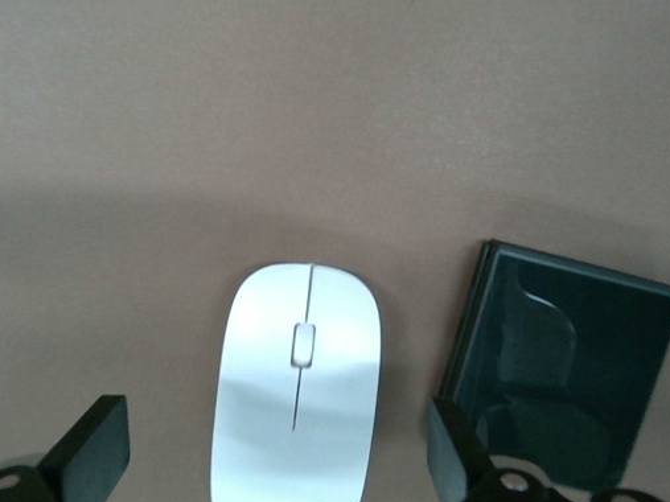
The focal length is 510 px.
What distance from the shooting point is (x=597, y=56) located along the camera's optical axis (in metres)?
0.190

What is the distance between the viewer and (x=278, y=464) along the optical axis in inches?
7.07

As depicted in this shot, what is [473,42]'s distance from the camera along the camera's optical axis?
0.187 meters

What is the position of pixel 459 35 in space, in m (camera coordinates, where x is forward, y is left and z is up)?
(0.187, -0.045, 0.079)

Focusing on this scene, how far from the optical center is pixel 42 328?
0.196m

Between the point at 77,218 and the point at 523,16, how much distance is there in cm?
18.3

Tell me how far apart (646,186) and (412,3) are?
0.112 meters

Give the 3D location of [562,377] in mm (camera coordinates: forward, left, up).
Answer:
(193, -84, -46)

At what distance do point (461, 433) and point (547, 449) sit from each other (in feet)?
0.273

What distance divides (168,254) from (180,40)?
0.080m

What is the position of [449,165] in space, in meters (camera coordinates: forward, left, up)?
(0.193, -0.043, 0.032)

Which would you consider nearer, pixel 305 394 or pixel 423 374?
pixel 305 394

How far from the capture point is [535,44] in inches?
7.41

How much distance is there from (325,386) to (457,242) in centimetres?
7.3

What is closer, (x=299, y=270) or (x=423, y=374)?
(x=299, y=270)

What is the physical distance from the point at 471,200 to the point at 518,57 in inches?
2.16

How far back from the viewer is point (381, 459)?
0.680 feet

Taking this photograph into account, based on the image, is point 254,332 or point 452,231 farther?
point 452,231

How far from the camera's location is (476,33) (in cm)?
18.7

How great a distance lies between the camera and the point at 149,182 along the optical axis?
190mm

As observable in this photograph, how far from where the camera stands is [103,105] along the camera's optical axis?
185 mm
